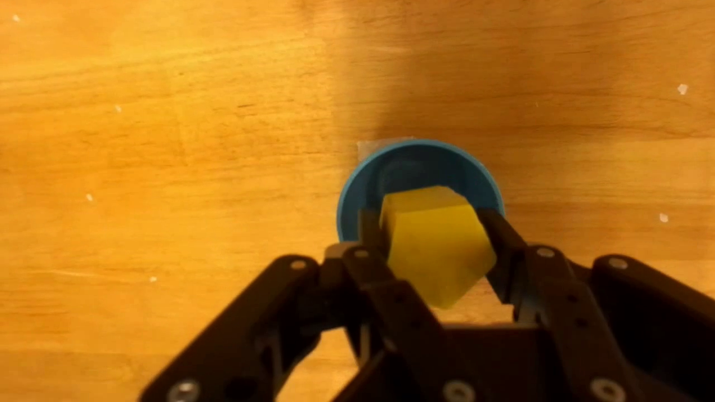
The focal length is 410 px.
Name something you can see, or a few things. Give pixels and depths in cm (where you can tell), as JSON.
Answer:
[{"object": "yellow block", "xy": [438, 250], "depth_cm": 14.2}, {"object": "cup", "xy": [416, 168]}]

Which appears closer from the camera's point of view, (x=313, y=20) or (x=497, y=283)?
(x=497, y=283)

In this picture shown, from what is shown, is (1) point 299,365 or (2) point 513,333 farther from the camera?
(1) point 299,365

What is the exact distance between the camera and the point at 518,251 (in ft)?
0.441

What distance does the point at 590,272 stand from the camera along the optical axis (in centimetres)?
12.6

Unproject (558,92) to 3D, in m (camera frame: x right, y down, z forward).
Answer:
(0.123, -0.068, 0.254)

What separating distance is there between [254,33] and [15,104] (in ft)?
0.647

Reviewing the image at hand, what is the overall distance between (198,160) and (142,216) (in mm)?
68

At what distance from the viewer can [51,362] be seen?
36.7 centimetres

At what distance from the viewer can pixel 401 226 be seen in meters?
0.140

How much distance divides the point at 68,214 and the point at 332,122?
22.7 centimetres

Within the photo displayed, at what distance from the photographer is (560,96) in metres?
0.254

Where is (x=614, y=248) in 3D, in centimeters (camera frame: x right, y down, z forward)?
(16.7, 3.0, 27.0)

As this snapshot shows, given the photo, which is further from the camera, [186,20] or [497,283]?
[186,20]

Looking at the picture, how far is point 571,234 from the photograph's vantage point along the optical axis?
272 mm

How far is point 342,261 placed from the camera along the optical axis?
4.79 inches

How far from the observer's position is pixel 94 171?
1.029ft

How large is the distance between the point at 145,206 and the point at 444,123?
0.231 m
